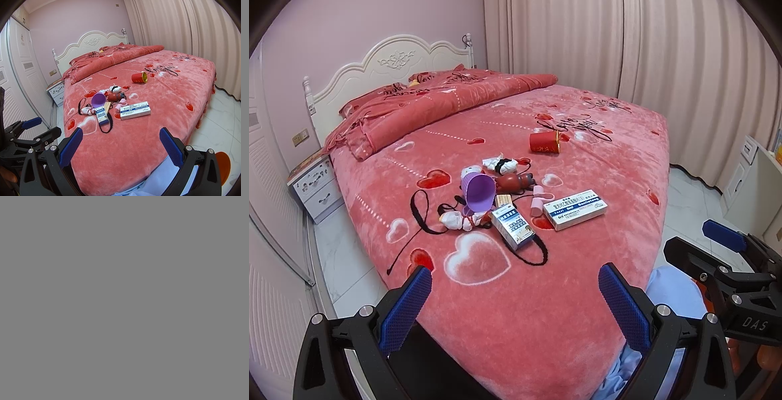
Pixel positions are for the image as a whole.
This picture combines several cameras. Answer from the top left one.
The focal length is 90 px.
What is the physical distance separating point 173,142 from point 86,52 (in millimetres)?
2238

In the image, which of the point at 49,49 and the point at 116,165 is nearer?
the point at 116,165

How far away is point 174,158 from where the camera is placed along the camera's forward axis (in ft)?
0.22

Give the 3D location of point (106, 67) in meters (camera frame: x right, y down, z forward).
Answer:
(-0.158, -0.400, 1.014)

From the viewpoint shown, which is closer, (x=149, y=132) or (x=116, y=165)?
(x=116, y=165)

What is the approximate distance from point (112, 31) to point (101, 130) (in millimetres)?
2418

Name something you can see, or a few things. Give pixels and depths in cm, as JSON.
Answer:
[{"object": "long flat box", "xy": [135, 110], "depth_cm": 33.4}, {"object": "red cup", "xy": [139, 77], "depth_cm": 51.0}]

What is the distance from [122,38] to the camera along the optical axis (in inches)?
80.52

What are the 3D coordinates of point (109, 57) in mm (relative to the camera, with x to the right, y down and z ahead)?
(-128, -514, 992)

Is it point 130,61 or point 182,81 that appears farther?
point 130,61

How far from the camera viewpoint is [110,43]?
1.97 metres

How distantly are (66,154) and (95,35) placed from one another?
2.34 metres

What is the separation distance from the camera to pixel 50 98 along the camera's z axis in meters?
1.49

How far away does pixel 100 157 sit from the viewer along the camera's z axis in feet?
0.77

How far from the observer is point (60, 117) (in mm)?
1353

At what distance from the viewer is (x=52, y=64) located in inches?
58.95

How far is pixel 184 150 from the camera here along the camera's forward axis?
0.201 ft

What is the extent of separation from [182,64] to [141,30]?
1.78m
